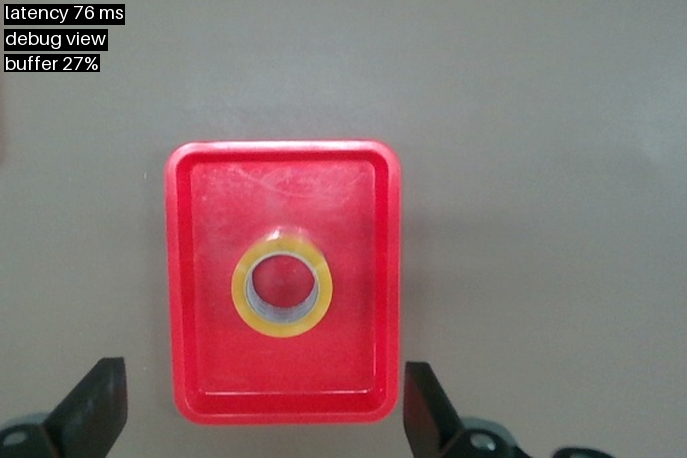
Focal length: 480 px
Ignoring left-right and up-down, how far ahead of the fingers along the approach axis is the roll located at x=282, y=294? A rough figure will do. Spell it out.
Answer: Four hundred two millimetres
